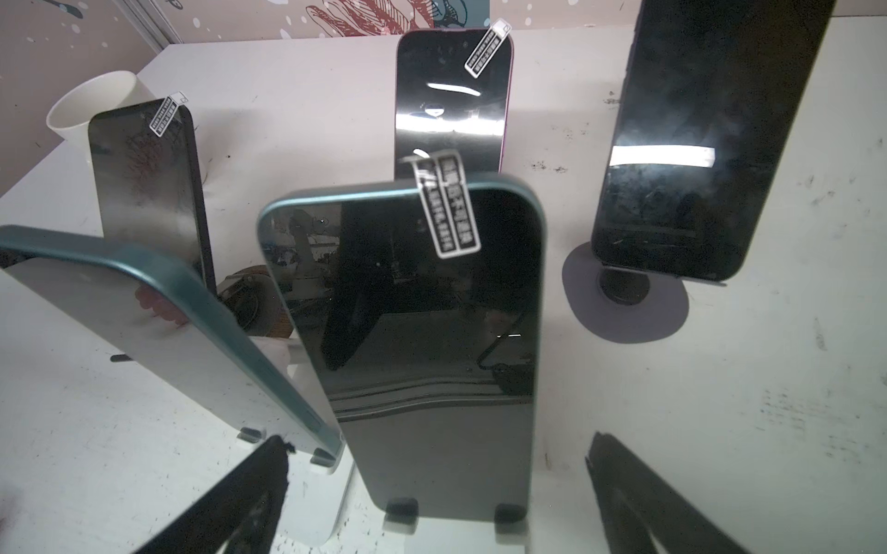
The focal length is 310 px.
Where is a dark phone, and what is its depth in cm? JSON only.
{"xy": [451, 108], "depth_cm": 19.1}
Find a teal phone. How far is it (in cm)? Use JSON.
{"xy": [130, 291], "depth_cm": 7.9}
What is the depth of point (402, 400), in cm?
10.4
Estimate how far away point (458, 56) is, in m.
0.183
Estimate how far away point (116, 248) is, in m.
0.076
